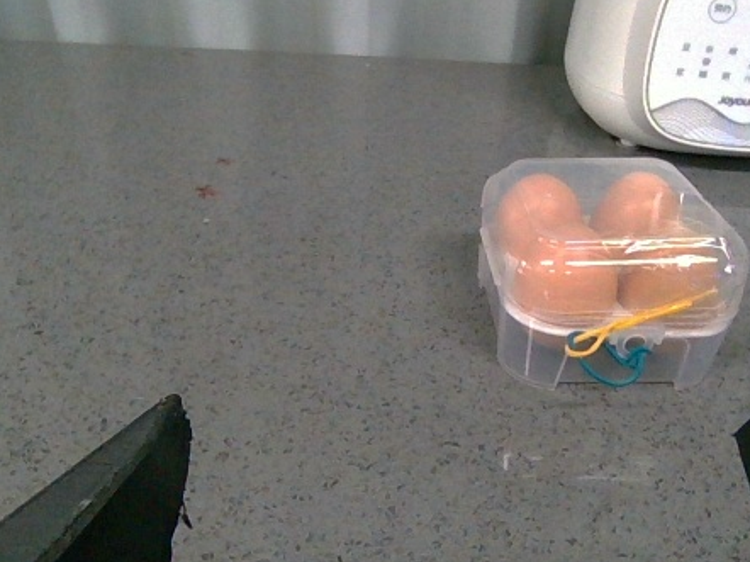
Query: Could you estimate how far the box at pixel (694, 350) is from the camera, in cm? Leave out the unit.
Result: 27.2
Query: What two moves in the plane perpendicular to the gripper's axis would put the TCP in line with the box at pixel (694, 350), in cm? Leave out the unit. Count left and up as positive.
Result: [-10.8, -9.2]
